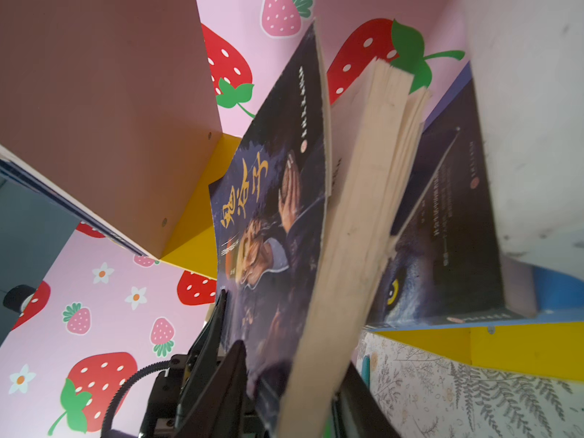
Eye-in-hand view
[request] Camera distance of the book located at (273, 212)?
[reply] 10.5 centimetres
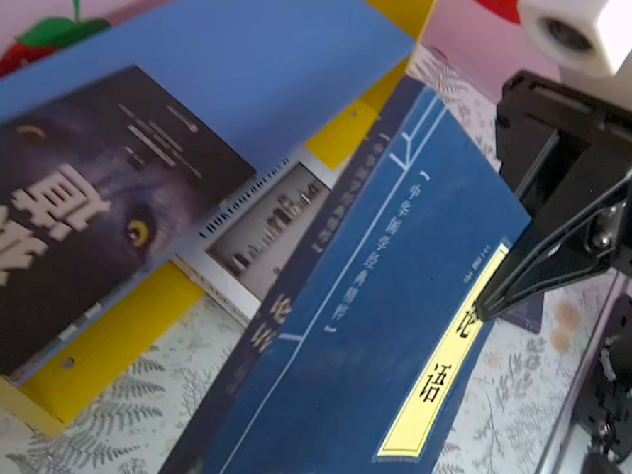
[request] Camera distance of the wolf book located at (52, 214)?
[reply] 37.5 centimetres
